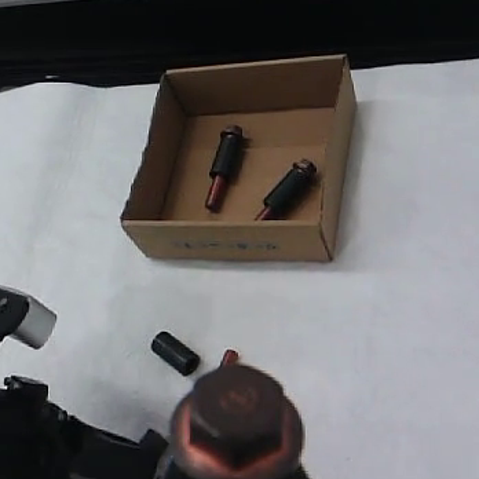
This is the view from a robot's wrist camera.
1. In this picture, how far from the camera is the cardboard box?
0.574 m
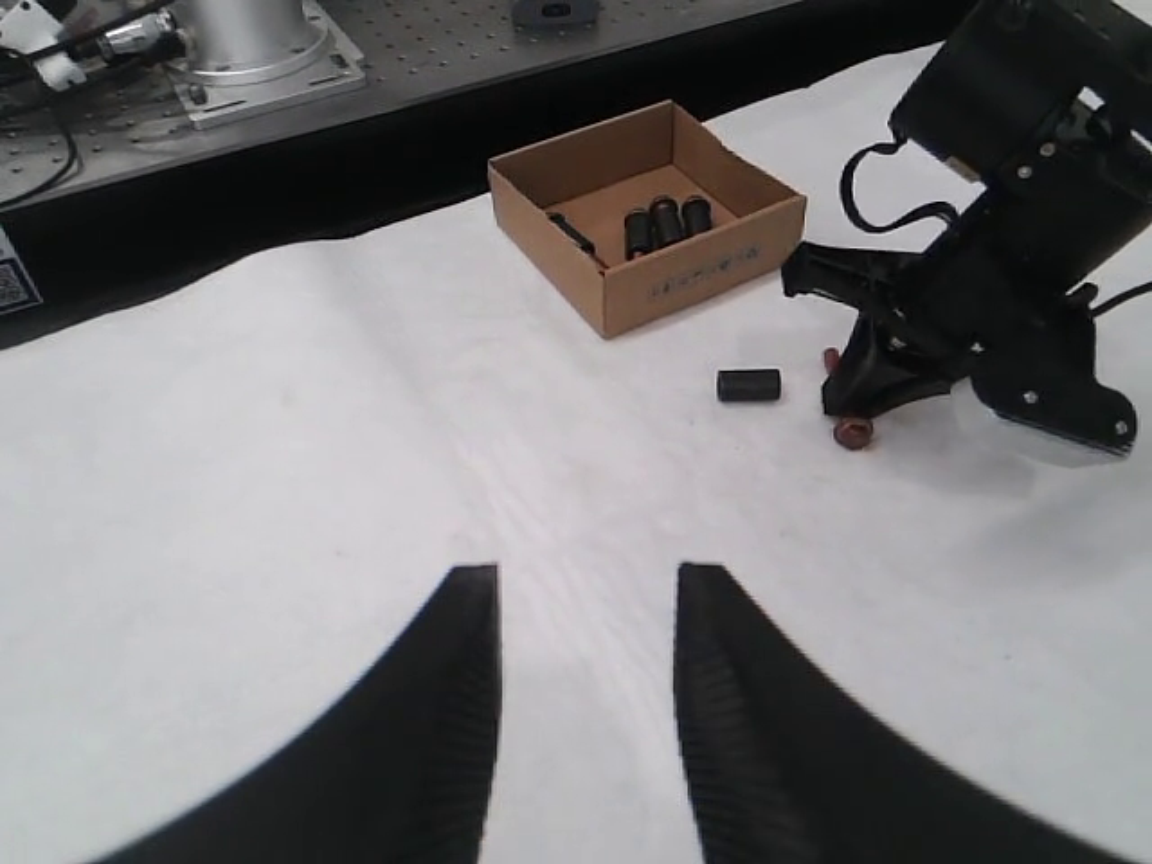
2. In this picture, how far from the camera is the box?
0.620 m
